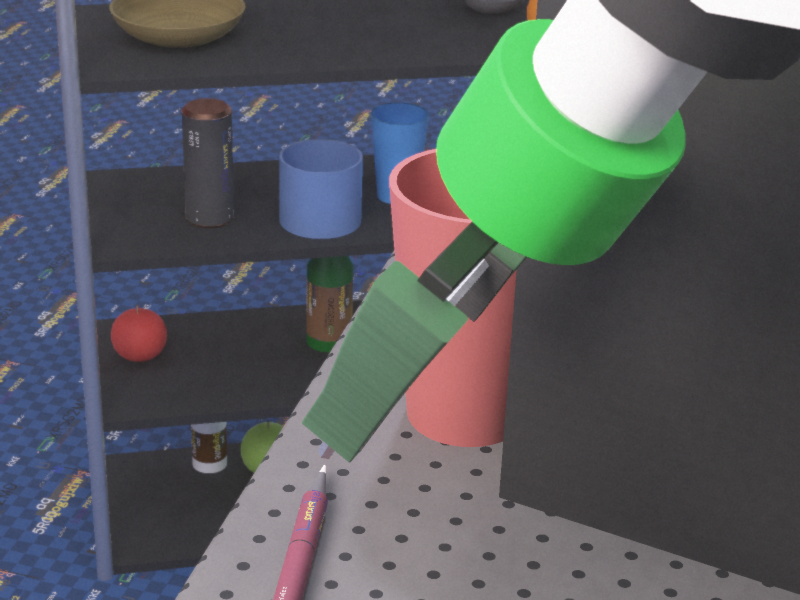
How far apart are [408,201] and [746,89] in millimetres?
158

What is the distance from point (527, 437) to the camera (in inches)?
25.50

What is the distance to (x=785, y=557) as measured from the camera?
2.019 ft

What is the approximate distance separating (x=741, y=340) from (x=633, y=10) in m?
0.21

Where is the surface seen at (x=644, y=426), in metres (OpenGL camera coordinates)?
(0.093, -0.048, -0.619)

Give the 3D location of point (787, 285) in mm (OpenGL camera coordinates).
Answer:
(135, 5, -566)

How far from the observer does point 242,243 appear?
5.716ft

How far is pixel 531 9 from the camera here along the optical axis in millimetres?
1720

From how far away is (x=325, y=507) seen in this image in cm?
64.7

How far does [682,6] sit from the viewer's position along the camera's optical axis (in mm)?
392

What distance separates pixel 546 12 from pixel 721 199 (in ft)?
0.29

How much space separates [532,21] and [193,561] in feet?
4.99

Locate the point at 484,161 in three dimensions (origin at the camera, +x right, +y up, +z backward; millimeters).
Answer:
(24, 39, -454)

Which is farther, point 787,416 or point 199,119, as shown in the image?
point 199,119

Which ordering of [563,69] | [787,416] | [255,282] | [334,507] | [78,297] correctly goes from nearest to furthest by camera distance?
[563,69] → [787,416] → [334,507] → [78,297] → [255,282]

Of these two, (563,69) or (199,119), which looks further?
(199,119)

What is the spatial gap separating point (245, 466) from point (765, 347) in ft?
5.05

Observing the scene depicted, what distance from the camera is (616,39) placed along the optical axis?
1.388 feet

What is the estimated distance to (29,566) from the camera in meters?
1.90

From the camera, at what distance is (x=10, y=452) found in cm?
210.5

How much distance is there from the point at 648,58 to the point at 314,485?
28.9 centimetres

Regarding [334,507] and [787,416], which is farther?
[334,507]

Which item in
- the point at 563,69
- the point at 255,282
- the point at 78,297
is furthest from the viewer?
the point at 255,282
